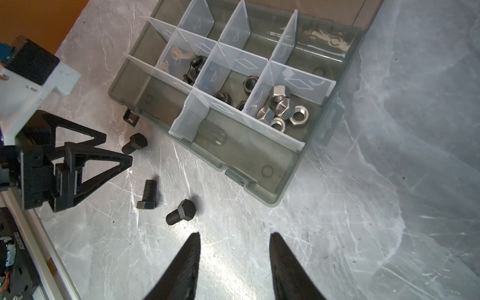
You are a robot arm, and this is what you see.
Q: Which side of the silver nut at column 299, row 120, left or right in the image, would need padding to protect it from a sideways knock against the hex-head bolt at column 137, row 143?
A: left
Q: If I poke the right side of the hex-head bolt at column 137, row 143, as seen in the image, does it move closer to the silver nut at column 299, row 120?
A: no
